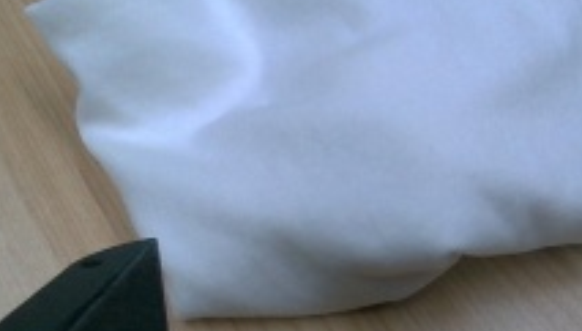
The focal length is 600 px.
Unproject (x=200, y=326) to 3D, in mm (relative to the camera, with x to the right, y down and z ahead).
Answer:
(-21, 39, 145)

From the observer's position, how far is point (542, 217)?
12.5cm

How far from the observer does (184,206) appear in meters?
0.138

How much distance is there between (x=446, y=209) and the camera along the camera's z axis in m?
0.121

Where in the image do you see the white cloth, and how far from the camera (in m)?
(383, 97), 0.131 m

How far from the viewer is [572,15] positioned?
0.146 meters

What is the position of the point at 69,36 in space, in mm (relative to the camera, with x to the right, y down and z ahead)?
(-54, -32, 160)

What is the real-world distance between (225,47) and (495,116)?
7.1 cm

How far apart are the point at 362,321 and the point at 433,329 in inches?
0.71

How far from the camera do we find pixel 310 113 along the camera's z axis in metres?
0.136

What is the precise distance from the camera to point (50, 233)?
0.521 feet

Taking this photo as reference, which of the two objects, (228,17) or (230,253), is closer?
(230,253)

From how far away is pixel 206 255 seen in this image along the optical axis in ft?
0.445

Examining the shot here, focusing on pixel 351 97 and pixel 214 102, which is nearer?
pixel 351 97

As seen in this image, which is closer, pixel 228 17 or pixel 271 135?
pixel 271 135

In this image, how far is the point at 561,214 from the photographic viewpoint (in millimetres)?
125

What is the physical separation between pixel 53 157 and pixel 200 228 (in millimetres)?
58

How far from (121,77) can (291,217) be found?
0.062 meters
